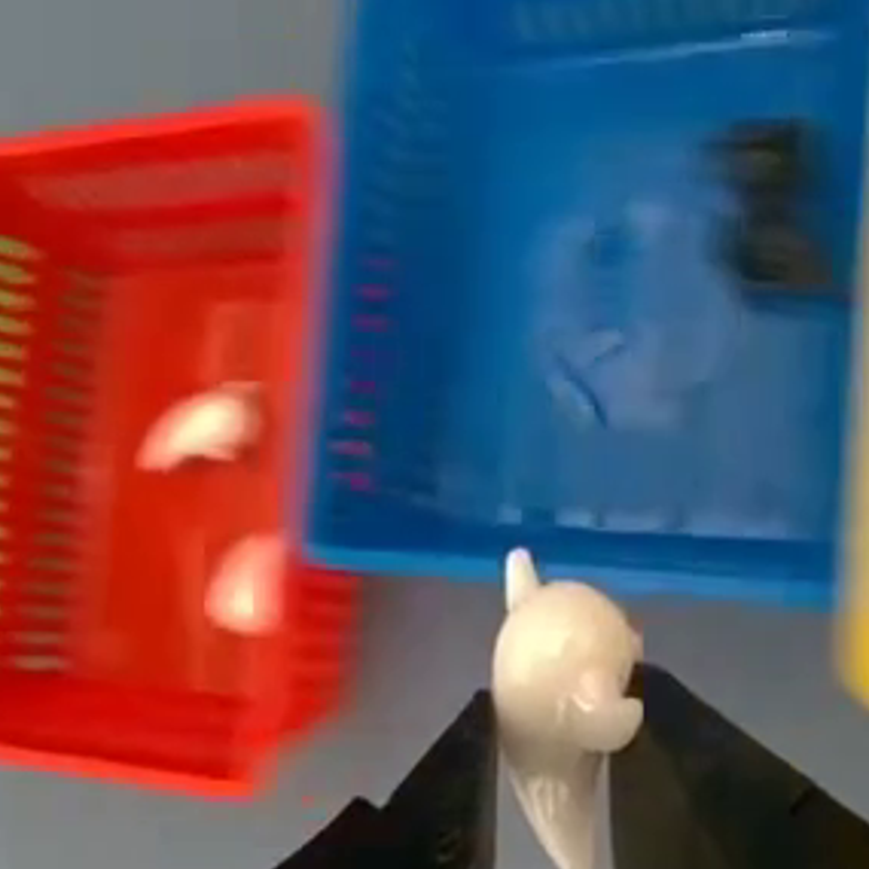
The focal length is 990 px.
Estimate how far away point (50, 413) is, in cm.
28.3
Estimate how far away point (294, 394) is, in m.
0.208
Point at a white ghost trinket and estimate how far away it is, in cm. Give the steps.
Pixel: (562, 699)
Edges: (498, 719), (641, 719)
Apparent size = 641 - 498 = 143 px
True size ~ 1.4 cm
Distance from the camera = focal length * true size / apparent size = 990 * 1.4 / 143 = 9.7 cm
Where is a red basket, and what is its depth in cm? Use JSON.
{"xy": [108, 419], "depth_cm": 29.4}
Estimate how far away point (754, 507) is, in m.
0.224
